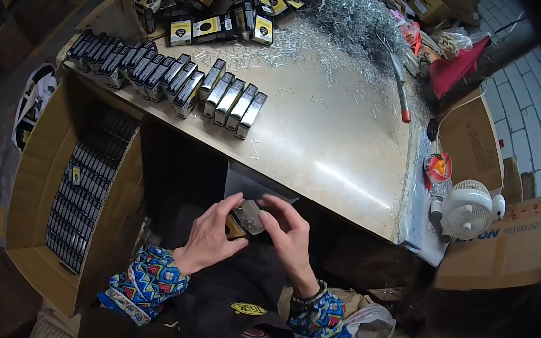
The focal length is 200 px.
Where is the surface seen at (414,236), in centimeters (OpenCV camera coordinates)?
(41.3, 19.3, 44.6)

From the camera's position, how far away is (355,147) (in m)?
0.436

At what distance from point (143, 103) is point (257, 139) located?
0.753ft

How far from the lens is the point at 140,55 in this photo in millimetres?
268

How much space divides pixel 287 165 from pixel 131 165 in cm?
33.4

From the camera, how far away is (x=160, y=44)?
336 mm

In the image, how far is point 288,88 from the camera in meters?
0.409

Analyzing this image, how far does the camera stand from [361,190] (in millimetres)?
421

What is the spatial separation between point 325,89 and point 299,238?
1.098 ft

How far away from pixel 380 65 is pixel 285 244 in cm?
61.6

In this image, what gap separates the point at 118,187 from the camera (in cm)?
33.5

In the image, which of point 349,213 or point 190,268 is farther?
point 349,213

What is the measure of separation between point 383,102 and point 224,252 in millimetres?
558

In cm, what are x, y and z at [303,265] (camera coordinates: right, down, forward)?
(5.4, 15.1, 29.2)

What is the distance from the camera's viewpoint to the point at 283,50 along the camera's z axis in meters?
0.425

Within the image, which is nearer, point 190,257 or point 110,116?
point 190,257

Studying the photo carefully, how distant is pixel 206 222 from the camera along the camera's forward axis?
301 mm

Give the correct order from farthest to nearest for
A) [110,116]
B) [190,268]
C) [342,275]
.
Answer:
[342,275] > [110,116] > [190,268]

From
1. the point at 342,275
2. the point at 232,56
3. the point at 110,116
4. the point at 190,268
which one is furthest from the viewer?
the point at 342,275

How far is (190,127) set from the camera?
333 mm

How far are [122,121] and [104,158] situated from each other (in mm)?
145

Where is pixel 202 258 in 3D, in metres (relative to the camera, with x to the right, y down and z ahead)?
(-0.107, 0.145, 0.291)

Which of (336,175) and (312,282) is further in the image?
(336,175)
